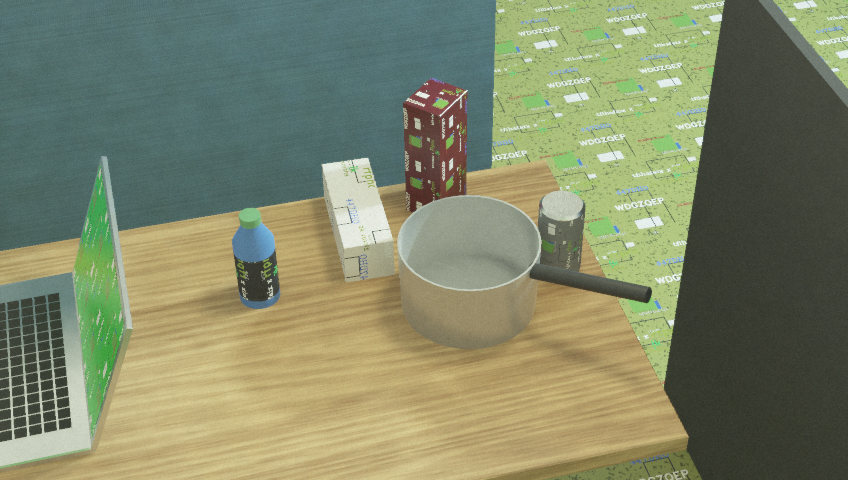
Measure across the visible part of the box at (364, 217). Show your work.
Real size ≈ 7.9 cm
Edge pixels: (332, 226), (384, 212)
Size in pixels = √((384 − 332)² + (226 − 212)²) = 54 px
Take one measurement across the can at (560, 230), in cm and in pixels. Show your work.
Real size ≈ 6.2 cm
Edge pixels: (538, 228), (582, 232)
Size in pixels = √((582 − 538)² + (232 − 228)²) = 44 px
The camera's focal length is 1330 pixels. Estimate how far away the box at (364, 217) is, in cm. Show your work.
Depth = focal length × real size ÷ size in pixels = 1330 × 7.9 ÷ 54 = 194.6 cm
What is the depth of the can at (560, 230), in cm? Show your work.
Depth = focal length × real size ÷ size in pixels = 1330 × 6.2 ÷ 44 = 187.4 cm
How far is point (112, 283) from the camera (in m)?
1.697
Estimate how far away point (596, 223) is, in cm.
309.1
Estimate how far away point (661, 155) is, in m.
3.278
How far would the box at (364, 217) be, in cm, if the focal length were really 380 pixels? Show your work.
Depth = focal length × real size ÷ size in pixels = 380 × 7.9 ÷ 54 = 55.6 cm
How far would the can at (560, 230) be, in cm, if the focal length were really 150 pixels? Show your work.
Depth = focal length × real size ÷ size in pixels = 150 × 6.2 ÷ 44 = 21.1 cm
